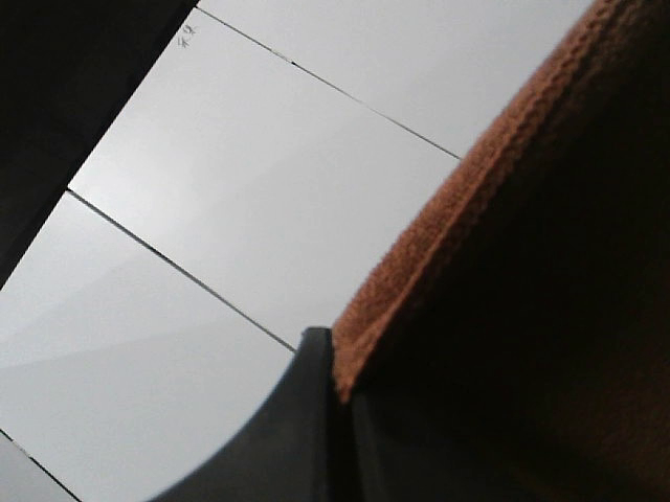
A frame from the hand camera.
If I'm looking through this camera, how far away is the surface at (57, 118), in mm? Roughly 2678 mm.
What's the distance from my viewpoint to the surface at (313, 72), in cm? About 91.9 cm.
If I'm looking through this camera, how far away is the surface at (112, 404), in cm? I'd say 89.2 cm.
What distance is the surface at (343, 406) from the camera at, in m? The camera is 0.089 m from the surface at (343, 406).
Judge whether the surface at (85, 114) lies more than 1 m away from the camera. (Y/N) Y
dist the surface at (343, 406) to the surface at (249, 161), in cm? 84.8 cm or so.
